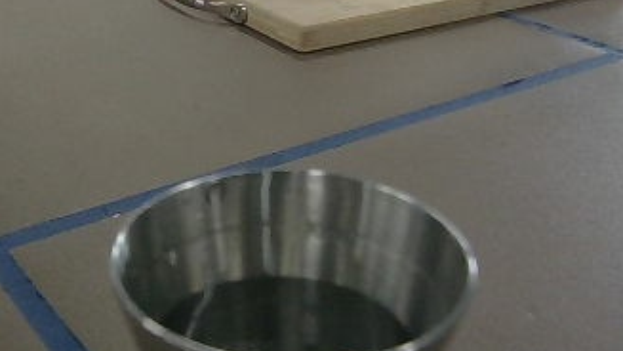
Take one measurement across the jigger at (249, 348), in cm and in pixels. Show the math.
Physical size ≈ 5.7 cm
Endpoints: (140, 348), (441, 348)
Size in the image = 441 − 140 = 301 px
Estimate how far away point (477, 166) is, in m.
0.405
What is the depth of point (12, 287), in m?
0.313
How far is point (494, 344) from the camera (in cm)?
29.0
